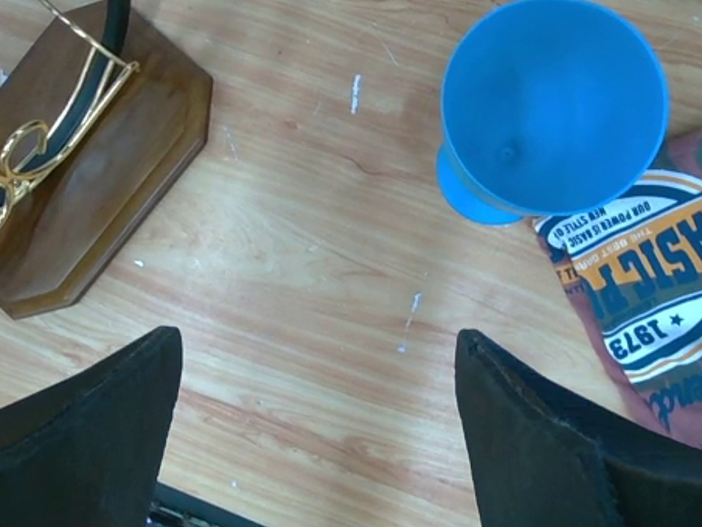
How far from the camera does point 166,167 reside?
1.309ft

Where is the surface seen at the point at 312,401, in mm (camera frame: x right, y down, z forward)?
(-26, 92, 404)

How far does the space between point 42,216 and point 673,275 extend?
16.02 inches

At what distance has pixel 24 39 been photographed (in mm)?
426

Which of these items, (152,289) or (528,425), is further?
(152,289)

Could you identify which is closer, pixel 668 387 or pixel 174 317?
pixel 668 387

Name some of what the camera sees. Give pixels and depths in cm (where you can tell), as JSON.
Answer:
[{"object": "printed cloth", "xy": [688, 269], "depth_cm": 35.5}, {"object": "blue wine glass", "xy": [553, 106]}]

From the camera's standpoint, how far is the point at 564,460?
3.08 inches

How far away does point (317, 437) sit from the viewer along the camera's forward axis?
1.324 ft

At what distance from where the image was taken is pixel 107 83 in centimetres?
38.6

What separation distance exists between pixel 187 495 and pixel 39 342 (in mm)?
150

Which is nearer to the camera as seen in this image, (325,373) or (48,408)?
(48,408)

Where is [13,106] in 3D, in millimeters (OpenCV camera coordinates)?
(-237, -110, 417)

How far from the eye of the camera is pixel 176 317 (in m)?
0.413

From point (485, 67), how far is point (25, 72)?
12.89 inches

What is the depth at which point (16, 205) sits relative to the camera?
410mm

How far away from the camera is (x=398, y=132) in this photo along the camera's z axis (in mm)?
399

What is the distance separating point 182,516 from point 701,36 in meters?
0.469
